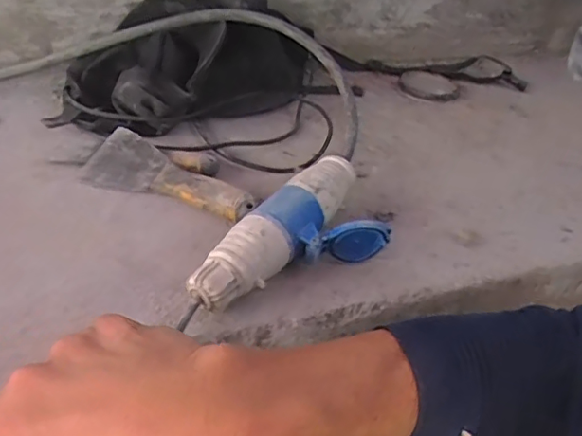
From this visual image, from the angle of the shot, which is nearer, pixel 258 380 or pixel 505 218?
pixel 258 380

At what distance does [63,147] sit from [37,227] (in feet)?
0.426

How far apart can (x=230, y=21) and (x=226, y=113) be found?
10.6cm

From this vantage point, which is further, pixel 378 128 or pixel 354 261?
pixel 378 128

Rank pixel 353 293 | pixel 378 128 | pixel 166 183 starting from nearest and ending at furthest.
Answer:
pixel 353 293 → pixel 166 183 → pixel 378 128

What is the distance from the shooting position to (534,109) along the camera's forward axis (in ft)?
2.567

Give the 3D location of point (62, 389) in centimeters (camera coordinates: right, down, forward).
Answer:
(-10.4, 7.7, 24.7)

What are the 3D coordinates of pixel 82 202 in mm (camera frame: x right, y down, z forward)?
(-190, -14, 498)

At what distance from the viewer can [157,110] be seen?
587 millimetres

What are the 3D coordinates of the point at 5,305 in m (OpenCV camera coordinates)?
(-0.204, 0.063, 0.390)

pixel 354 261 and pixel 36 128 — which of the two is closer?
pixel 354 261

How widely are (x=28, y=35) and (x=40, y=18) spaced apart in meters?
0.027

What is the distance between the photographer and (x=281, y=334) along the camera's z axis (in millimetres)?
395

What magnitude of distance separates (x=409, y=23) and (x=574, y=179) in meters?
0.377

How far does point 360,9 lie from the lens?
2.603 feet

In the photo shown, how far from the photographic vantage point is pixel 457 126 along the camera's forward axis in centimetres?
69.2

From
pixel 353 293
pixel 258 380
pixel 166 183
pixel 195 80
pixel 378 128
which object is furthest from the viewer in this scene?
pixel 378 128

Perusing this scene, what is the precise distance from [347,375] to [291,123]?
0.441 metres

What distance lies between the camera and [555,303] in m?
0.517

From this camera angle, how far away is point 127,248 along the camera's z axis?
0.448m

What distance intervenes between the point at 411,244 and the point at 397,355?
0.213m

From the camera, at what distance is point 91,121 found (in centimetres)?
60.2

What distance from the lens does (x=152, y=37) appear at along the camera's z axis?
0.634 meters
